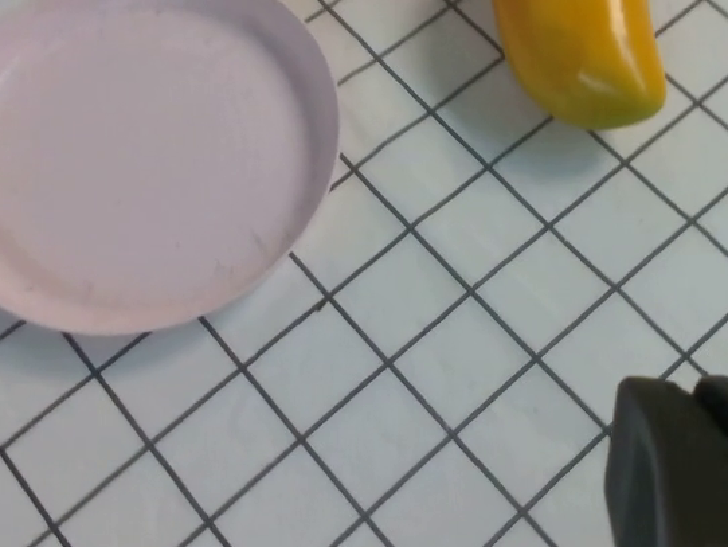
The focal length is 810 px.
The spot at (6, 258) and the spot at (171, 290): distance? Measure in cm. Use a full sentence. A string stretched from the spot at (6, 258) to the spot at (171, 290) would measure 7.7 cm.
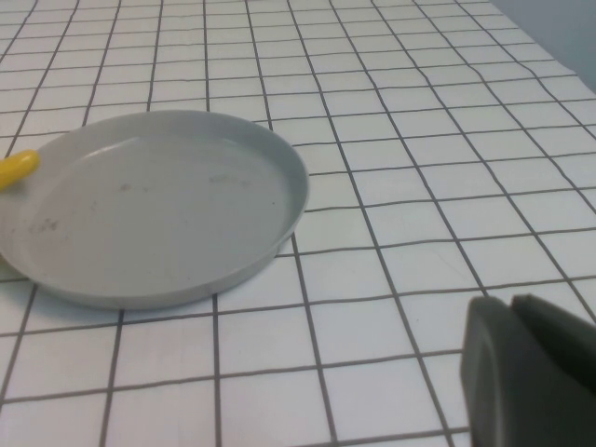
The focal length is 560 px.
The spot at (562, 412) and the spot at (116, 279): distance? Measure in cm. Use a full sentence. A string stretched from the spot at (562, 412) to the spot at (116, 279) would measure 28.2 cm.
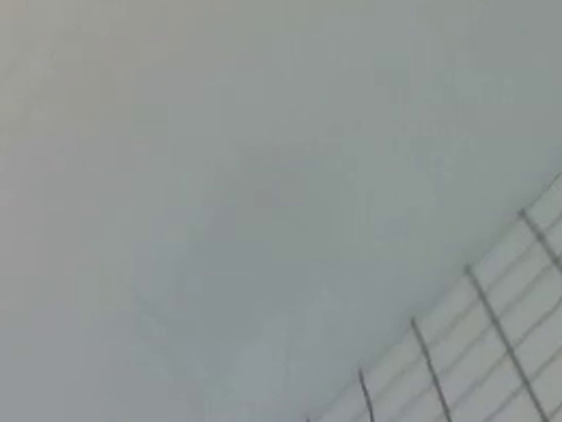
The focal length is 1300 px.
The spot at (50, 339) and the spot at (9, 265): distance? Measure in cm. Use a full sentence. A string stretched from the spot at (50, 339) to the spot at (9, 265) would measure 5.5 cm.
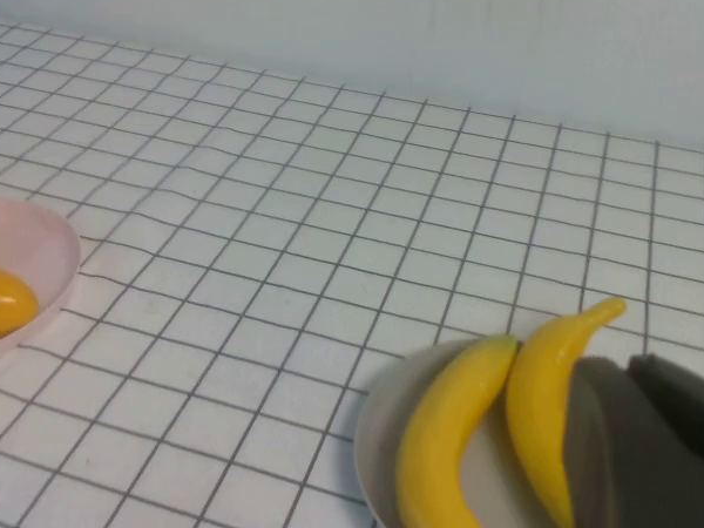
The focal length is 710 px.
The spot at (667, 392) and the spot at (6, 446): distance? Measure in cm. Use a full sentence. A string stretched from the spot at (667, 392) to the spot at (6, 446) would measure 46.1 cm.
